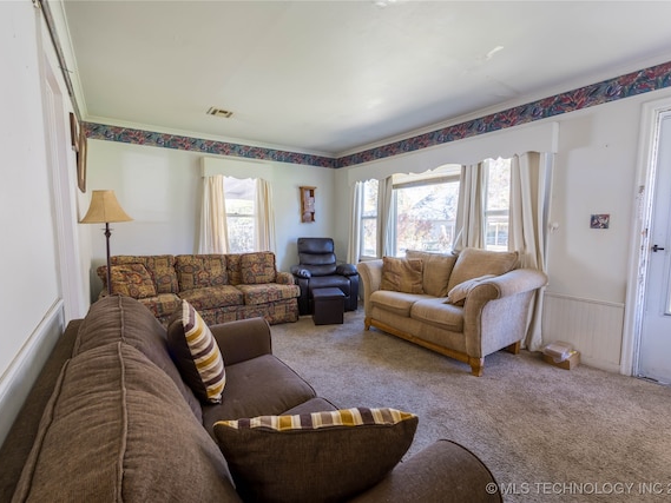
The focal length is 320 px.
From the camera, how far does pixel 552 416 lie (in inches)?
80.1

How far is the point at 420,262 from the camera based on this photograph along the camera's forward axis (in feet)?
11.9

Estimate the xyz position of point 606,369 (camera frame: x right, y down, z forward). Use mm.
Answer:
(2216, 967, 2670)

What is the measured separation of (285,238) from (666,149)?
4175 millimetres

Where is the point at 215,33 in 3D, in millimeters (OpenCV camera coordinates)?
(-770, -1387, 1976)

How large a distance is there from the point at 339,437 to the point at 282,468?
0.41 ft

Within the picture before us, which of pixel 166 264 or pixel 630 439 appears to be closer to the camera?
pixel 630 439

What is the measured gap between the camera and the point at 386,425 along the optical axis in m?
0.69

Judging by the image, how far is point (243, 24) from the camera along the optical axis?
1892 millimetres

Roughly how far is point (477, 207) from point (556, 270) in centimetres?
98

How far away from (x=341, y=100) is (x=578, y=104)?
2.05 meters

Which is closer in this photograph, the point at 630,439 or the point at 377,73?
the point at 630,439

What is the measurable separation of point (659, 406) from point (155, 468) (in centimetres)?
300

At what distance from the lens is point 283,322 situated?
12.7 feet

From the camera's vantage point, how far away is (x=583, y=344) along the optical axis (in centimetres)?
282

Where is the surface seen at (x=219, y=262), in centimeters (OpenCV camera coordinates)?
(-149, 14, 399)

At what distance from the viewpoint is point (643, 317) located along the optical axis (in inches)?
102

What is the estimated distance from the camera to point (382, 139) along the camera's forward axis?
178 inches

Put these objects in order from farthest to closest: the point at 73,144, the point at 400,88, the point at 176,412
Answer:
the point at 400,88, the point at 73,144, the point at 176,412

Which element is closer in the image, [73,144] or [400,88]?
[73,144]

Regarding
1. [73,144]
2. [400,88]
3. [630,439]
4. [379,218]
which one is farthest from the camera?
[379,218]

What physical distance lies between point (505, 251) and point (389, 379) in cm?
180

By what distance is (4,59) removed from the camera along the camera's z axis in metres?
0.93
